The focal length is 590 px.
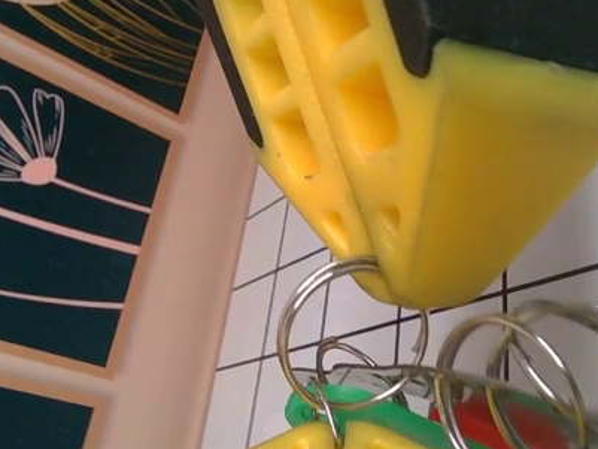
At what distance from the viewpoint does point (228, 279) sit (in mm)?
744

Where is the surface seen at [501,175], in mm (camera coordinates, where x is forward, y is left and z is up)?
(72, -25, 6)

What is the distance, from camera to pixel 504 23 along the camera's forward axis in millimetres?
63

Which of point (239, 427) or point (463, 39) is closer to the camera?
point (463, 39)

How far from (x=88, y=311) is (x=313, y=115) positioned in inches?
25.09

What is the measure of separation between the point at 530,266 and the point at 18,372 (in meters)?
0.51

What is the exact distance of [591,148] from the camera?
0.07m

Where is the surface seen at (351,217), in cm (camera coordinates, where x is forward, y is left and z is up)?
(8.7, -0.8, 0.1)

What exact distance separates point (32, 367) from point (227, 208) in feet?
1.01

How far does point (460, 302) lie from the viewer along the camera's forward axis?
87mm

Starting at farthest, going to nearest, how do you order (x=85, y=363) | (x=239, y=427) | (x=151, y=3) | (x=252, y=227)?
(x=151, y=3) > (x=252, y=227) > (x=85, y=363) > (x=239, y=427)

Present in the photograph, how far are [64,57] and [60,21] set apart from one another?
0.168 ft

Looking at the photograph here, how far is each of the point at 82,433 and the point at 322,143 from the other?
627 millimetres

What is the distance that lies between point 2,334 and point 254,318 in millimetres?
256

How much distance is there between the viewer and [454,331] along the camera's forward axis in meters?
0.39

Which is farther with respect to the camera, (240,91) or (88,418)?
(88,418)

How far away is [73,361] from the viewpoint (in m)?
0.64

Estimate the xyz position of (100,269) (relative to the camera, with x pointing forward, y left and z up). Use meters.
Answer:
(0.688, 0.227, -0.052)

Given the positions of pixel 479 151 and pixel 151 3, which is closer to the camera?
pixel 479 151

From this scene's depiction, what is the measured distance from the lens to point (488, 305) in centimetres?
39.0

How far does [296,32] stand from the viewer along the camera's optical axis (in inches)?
3.20

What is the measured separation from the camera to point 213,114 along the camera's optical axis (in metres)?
0.85

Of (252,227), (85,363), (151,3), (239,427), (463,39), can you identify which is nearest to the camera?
(463,39)
